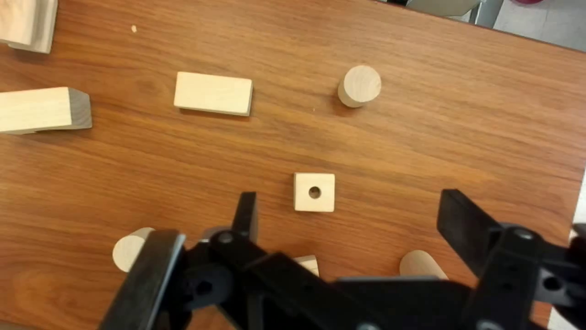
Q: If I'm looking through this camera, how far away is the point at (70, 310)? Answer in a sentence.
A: The point at (70, 310) sits about 28.6 centimetres away.
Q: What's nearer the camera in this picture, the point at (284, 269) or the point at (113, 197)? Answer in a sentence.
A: Pretty sure it's the point at (284, 269).
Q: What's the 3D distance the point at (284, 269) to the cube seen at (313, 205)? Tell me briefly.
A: Close to 16.1 centimetres.
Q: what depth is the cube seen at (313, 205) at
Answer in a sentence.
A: I'd estimate 25.0 centimetres.
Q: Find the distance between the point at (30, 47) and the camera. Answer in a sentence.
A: The depth is 27.5 centimetres.
